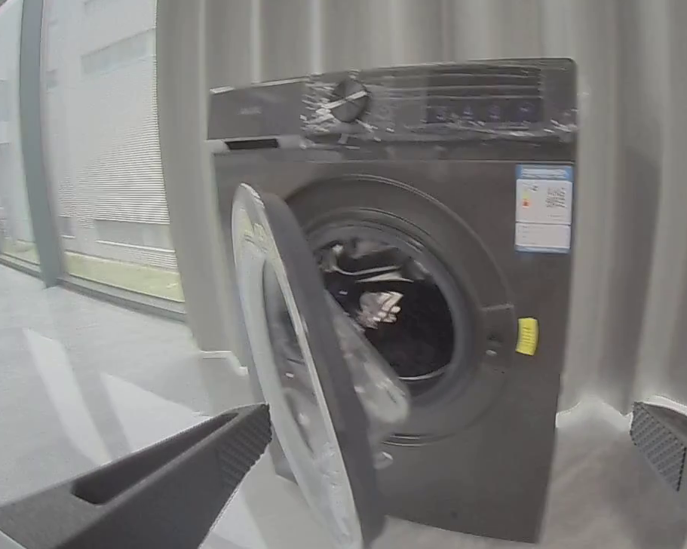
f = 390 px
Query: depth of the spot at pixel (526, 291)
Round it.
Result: 0.47m
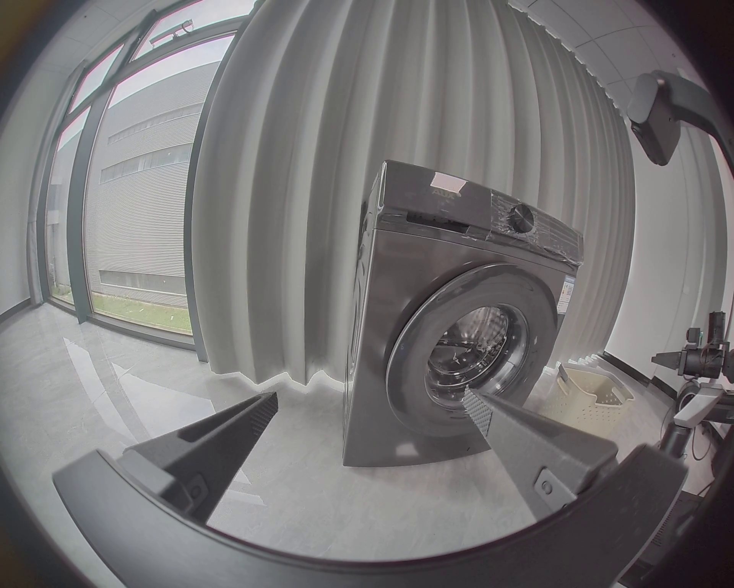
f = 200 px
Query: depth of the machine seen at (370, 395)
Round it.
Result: 0.42m
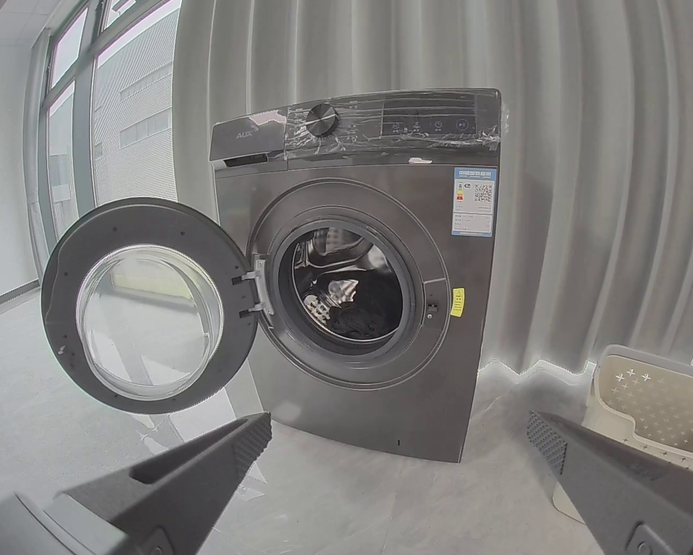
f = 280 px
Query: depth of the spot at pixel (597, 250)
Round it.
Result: 0.67m
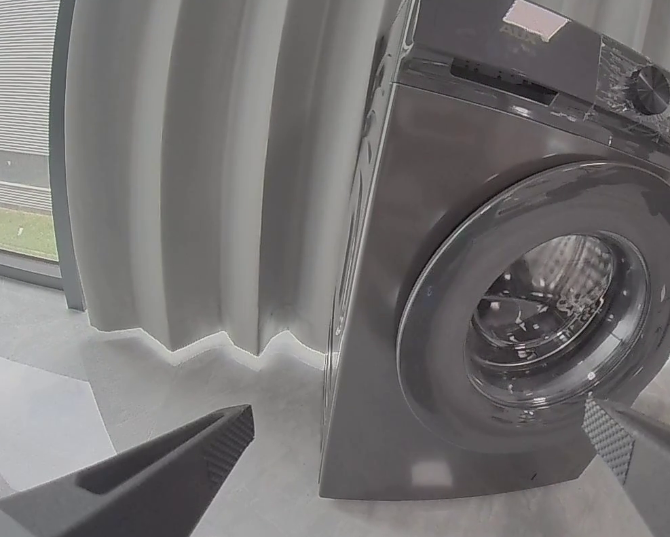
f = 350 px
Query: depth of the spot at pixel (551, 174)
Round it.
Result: 0.31m
